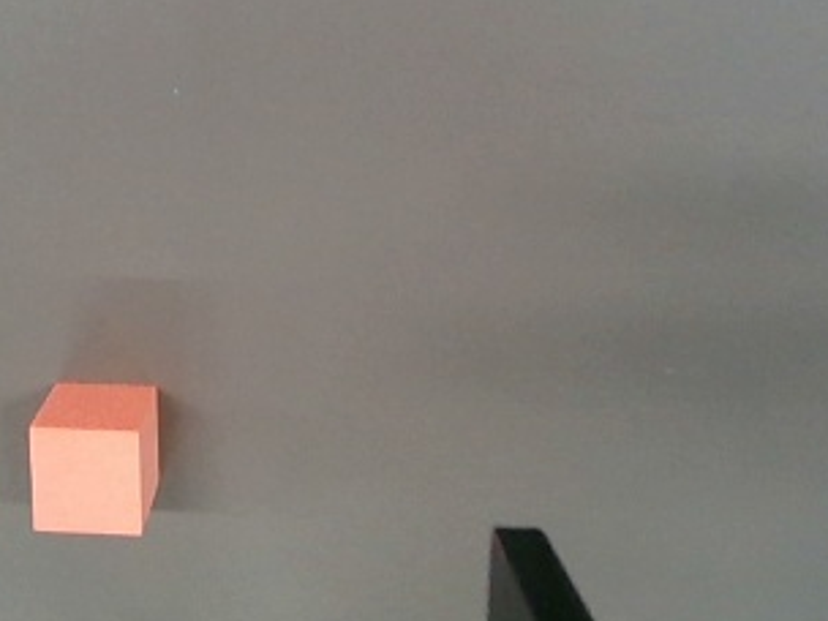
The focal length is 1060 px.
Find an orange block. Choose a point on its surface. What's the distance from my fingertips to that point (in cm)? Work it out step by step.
Where the fingertips would meet: at (190, 546), depth ≈ 16.4 cm
Orange block: at (93, 431), depth ≈ 56.8 cm
Ahead = object depth - fingertip depth = 56.8 - 16.4 = 40.4 cm
Right of the fingertips ≈ -7.9 cm
Down from the fingertips ≈ 8.5 cm
Total distance = √(ahead² + right² + down²) = √(40.4² + (-7.9)² + 8.5²) = 42.0 cm
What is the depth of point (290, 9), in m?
0.57
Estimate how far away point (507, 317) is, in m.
0.60
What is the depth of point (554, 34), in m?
0.56
